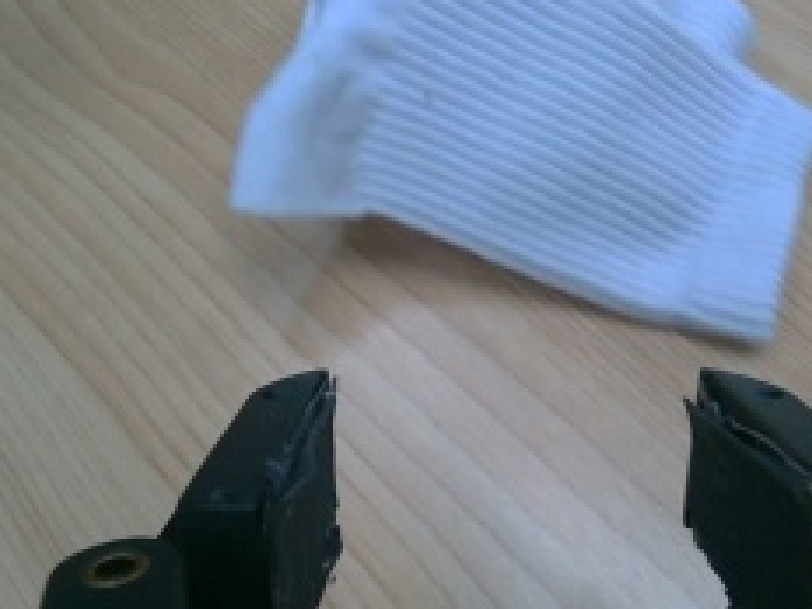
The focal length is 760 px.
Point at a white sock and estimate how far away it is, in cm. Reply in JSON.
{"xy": [516, 106], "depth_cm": 17.9}
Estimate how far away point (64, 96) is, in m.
0.247
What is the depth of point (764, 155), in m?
0.192
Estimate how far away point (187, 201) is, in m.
0.219
